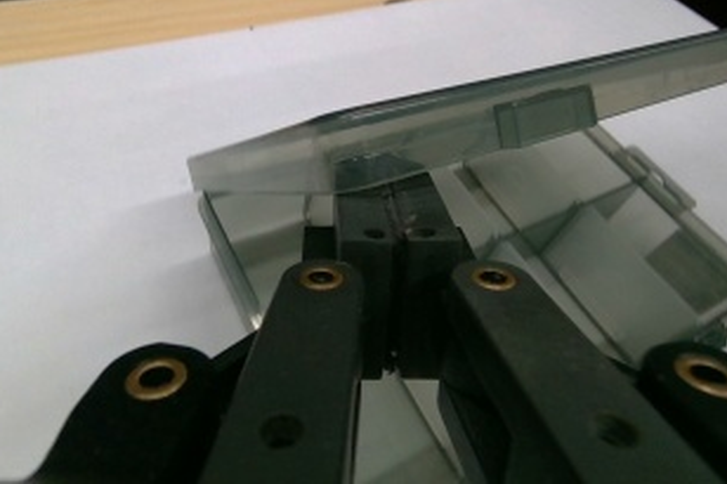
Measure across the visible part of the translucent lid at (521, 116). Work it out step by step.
True span ≈ 1.3 cm
Edges: (512, 76), (528, 145)
Span in pixels = √((528 − 512)² + (145 − 76)²) = 71 px
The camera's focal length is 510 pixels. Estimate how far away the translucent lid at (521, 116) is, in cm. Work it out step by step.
Distance from the camera = focal length × true span ÷ span in pixels = 510 × 1.3 ÷ 71 = 9.3 cm
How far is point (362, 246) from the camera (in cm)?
8.1
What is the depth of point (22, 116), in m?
0.26
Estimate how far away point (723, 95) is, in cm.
37.9
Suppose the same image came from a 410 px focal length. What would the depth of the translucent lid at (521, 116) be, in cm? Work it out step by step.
Distance from the camera = focal length × true span ÷ span in pixels = 410 × 1.3 ÷ 71 = 7.5 cm
